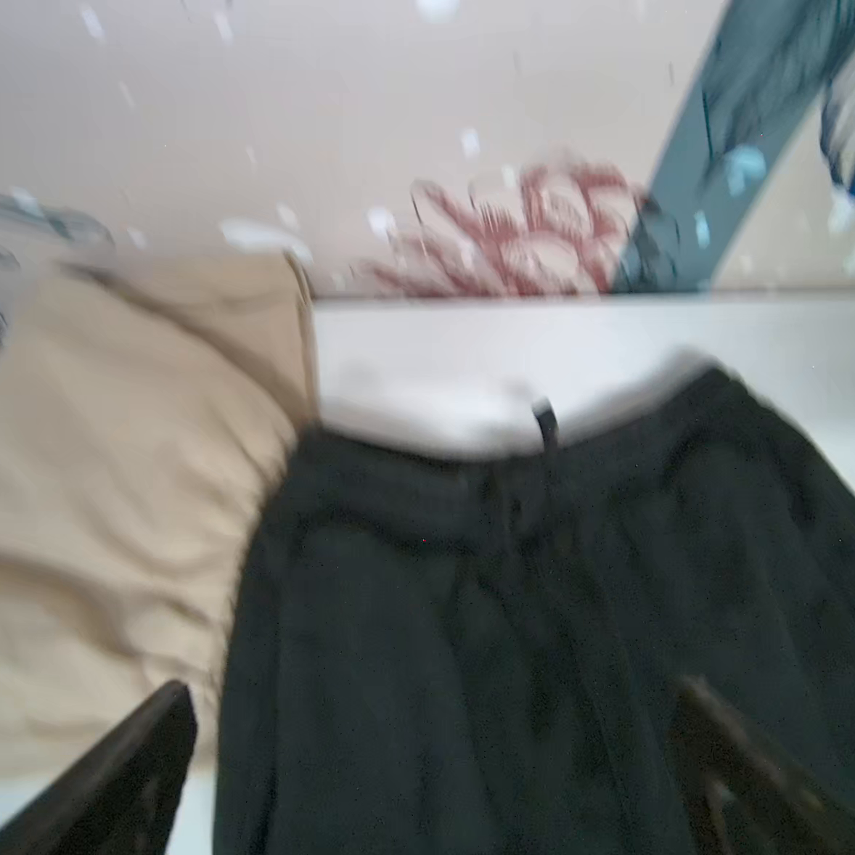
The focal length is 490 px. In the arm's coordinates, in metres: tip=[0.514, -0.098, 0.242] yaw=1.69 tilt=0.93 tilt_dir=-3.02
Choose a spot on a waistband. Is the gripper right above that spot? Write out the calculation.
Waistband: at (424, 497)
Going straight down, the gripper lands at: (422, 693)
Offset right in the image ≈ 0.000 m
Offset up in the image ≈ 0.097 m
Image right, in the arm's axes = (cos(yaw), sin(yaw)) = (cos(1.69), sin(1.69)) = (-0.119, 0.993)
Image up, in the arm's axes = (-sin(yaw), cos(yaw)) = (-0.993, -0.119)
Move = offset right × image right + offset up × image up = 0.000 × (-0.119, 0.993) + 0.097 × (-0.993, -0.119) = (-0.096, -0.012) m
New position = tip + move = (0.514, -0.098) + (-0.096, -0.012) = (0.418, -0.110) m
Distance to move = √((-0.096)² + (-0.012)²) = 0.097 m
Lined up (within 0.02 m)? 0.097 ≥ 0.02, so no
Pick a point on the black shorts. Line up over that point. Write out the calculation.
Black shorts: at (477, 618)
Going straight down, the gripper lands at: (422, 693)
Offset right in the image ≈ 0.033 m
Offset up in the image ≈ 0.037 m
Image right, in the arm's axes = (cos(yaw), sin(yaw)) = (cos(1.69), sin(1.69)) = (-0.119, 0.993)
Image up, in the arm's axes = (-sin(yaw), cos(yaw)) = (-0.993, -0.119)
Move = offset right × image right + offset up × image up = 0.033 × (-0.119, 0.993) + 0.037 × (-0.993, -0.119) = (-0.041, 0.028) m
New position = tip + move = (0.514, -0.098) + (-0.041, 0.028) = (0.473, -0.070) m
Distance to move = √((-0.041)² + 0.028²) = 0.050 m
Lined up to begin with (within 0.02 m)? 0.050 ≥ 0.02, so no
